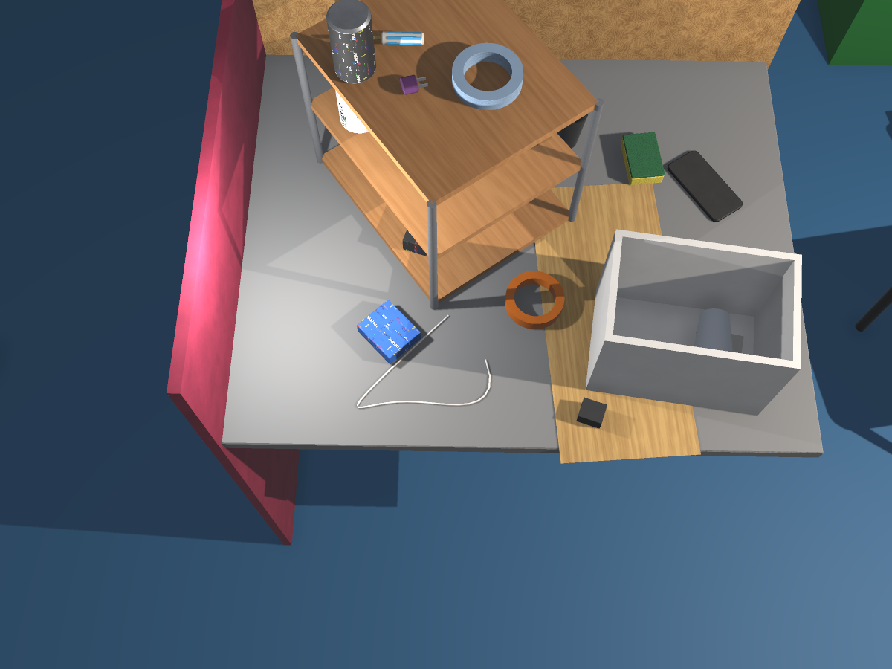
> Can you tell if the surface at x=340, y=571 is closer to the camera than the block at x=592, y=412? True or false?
False.
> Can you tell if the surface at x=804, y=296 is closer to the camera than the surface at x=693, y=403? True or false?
False.
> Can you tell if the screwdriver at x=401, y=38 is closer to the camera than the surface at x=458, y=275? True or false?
True.
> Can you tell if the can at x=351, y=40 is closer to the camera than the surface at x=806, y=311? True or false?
True.
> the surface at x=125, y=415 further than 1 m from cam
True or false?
True.
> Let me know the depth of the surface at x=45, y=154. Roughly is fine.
I'd say 2.9 m.
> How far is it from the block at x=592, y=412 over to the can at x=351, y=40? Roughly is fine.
roughly 0.7 m
